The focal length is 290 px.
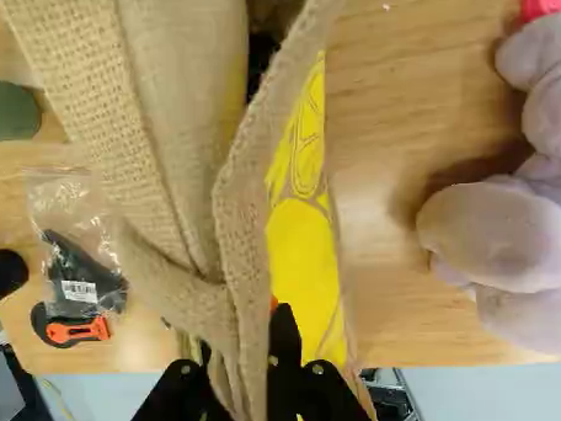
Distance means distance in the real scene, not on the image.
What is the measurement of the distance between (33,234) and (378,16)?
0.55m

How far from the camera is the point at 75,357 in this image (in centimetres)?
46.3

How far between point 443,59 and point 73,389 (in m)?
2.00

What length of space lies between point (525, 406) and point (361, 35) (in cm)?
164.7

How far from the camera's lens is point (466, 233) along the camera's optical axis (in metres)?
0.28

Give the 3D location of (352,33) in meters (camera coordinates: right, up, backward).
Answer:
(0.076, 0.188, -0.346)

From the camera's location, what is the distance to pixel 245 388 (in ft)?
0.31

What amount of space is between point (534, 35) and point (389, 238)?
0.23 m

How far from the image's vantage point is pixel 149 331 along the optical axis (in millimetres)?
441

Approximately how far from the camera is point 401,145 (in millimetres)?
369

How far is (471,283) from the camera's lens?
0.36 m

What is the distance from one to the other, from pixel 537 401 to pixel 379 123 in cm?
157.0

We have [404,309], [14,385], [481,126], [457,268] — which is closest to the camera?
[457,268]

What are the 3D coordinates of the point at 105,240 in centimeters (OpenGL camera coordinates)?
(-25.9, -4.4, -40.5)

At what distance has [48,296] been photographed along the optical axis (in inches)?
17.05

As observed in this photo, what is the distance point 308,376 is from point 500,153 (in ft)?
1.20

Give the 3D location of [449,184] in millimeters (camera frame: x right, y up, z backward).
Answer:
(199, 29, -375)

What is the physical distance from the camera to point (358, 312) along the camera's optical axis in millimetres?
416

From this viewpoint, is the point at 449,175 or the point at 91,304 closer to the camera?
the point at 449,175

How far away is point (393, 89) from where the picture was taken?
14.05 inches

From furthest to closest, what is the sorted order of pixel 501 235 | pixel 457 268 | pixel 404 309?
pixel 404 309 > pixel 457 268 > pixel 501 235

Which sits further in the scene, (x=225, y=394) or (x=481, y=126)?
(x=481, y=126)

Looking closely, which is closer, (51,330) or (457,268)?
(457,268)
